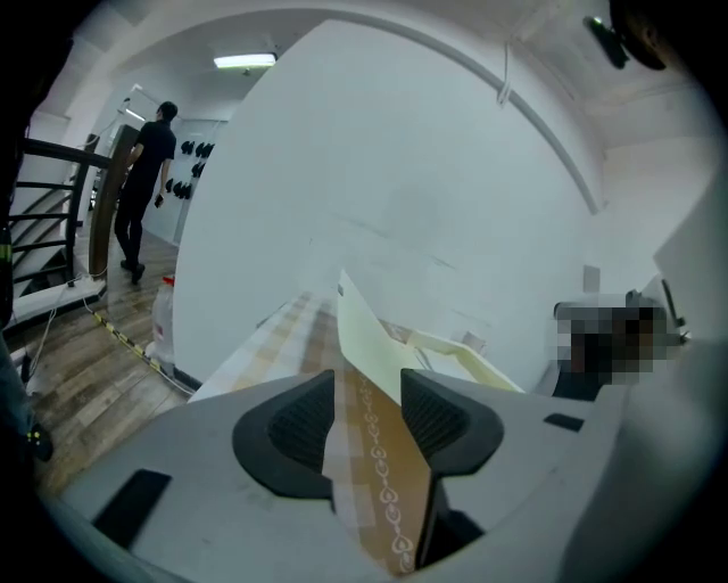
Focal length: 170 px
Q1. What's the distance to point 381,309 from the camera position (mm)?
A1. 621 mm.

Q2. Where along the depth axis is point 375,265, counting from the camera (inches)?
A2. 23 in.

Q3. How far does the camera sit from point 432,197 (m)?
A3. 0.55 m.

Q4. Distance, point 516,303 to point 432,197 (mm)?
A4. 674 mm.

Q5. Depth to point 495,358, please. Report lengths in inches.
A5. 30 in.

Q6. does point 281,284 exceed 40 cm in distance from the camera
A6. Yes.

